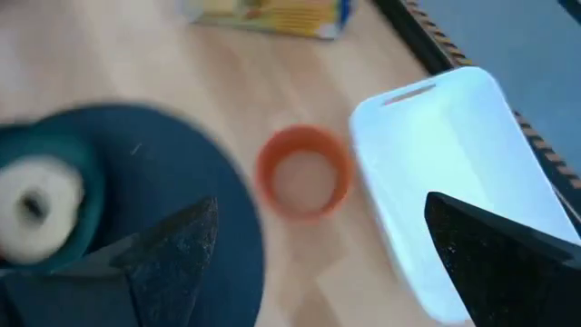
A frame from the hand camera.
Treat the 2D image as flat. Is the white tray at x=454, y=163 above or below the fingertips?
above

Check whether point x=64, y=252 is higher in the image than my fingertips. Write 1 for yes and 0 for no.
0

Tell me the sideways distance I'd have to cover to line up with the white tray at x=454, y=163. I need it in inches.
7.0 inches right

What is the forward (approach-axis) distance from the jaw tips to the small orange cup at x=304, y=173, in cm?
21.9 centimetres

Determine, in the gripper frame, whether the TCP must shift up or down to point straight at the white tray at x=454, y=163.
down

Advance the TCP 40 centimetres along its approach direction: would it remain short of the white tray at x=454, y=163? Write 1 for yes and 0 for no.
0

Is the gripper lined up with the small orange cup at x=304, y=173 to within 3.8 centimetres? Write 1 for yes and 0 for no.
0

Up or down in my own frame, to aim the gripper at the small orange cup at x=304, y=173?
down

